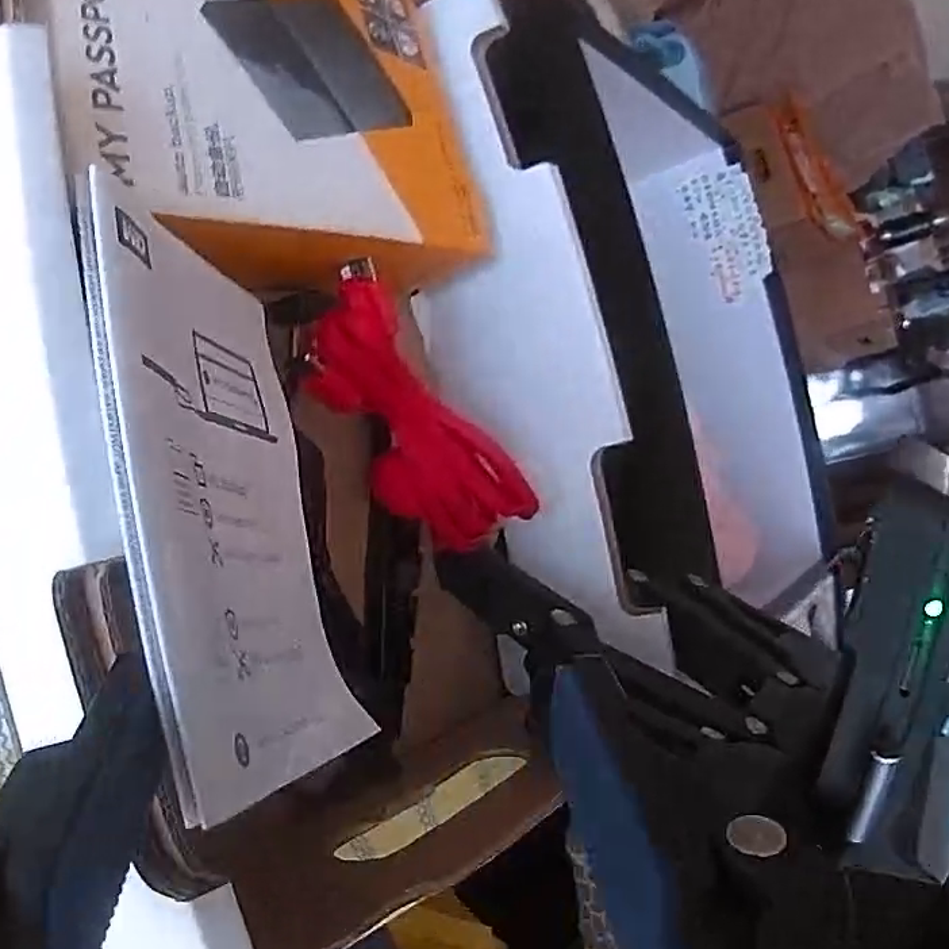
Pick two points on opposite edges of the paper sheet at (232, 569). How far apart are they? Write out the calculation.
Real size ≈ 10.0 cm
Edge pixels: (149, 217), (284, 784)
Apparent size = sqrt((284 - 149)^2 + (784 - 217)^2) = 583 px
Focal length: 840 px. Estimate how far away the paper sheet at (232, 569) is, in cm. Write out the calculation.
Depth = focal length * real size / apparent size = 840 * 10.0 / 583 = 14.4 cm
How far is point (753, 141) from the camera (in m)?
1.320
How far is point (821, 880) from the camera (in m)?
0.065
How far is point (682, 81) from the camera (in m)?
0.906
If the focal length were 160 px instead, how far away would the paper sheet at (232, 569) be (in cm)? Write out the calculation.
Depth = focal length * real size / apparent size = 160 * 10.0 / 583 = 2.7 cm
